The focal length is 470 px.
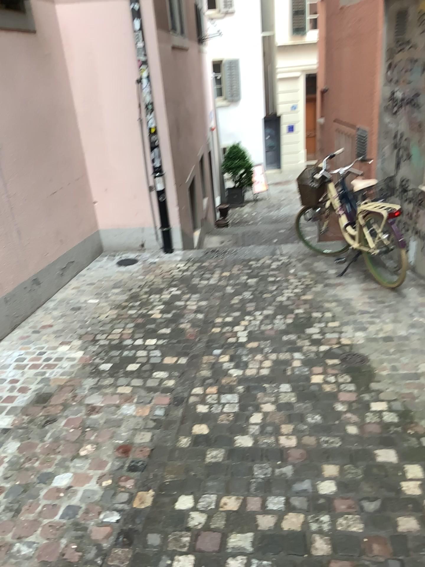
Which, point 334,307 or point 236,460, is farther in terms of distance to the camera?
point 334,307

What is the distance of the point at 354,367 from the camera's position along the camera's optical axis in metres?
3.03

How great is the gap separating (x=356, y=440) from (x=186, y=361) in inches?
53.7

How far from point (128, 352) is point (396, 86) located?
3.38m

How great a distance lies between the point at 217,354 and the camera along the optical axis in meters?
3.41

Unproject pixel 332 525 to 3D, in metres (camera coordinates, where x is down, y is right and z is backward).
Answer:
(0.99, 0.48, -1.88)

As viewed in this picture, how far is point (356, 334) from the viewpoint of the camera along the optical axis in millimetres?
3488

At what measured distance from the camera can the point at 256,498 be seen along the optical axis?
2.06 m

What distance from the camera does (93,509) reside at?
2.08 metres

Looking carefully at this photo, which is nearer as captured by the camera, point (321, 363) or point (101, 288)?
point (321, 363)

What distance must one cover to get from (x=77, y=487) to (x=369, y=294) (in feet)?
9.82

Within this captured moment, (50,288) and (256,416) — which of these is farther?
(50,288)

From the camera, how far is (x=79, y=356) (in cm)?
349

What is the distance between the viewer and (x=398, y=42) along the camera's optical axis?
426 cm

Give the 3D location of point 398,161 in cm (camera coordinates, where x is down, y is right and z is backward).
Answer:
(-111, 179, -450)

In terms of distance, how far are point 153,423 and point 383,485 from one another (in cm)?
125

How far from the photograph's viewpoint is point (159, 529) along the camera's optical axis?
1942 millimetres

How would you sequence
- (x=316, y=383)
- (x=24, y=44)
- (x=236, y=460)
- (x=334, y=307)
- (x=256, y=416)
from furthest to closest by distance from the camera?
(x=24, y=44) → (x=334, y=307) → (x=316, y=383) → (x=256, y=416) → (x=236, y=460)

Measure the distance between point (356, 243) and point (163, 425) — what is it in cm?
278

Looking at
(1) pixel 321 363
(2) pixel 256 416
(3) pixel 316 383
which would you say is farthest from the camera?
(1) pixel 321 363

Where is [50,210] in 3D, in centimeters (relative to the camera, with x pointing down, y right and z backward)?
(-68, -163, -477)

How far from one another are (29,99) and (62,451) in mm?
3367

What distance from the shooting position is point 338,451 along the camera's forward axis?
7.52ft
